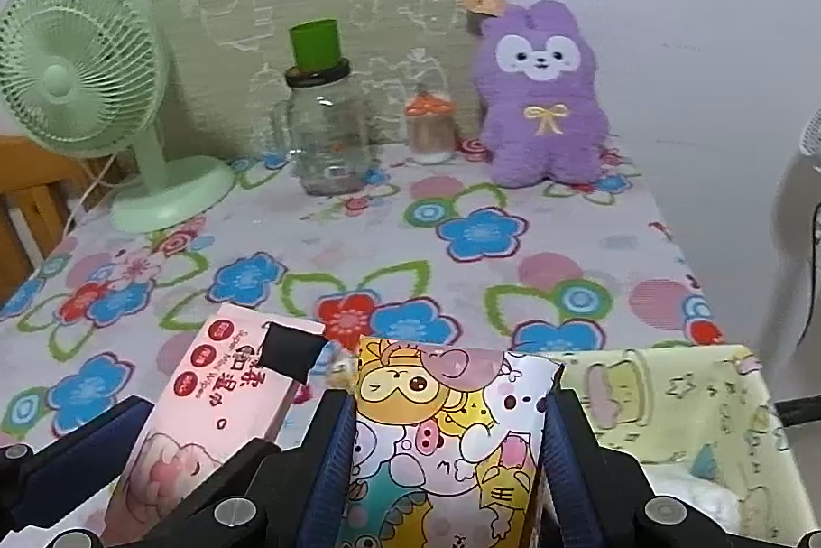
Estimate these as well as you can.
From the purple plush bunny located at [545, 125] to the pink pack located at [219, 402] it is 47 cm.
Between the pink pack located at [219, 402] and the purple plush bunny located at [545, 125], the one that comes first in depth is the pink pack.
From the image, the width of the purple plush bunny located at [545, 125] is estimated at 12 cm.
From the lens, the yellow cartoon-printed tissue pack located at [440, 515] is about 10 cm away.
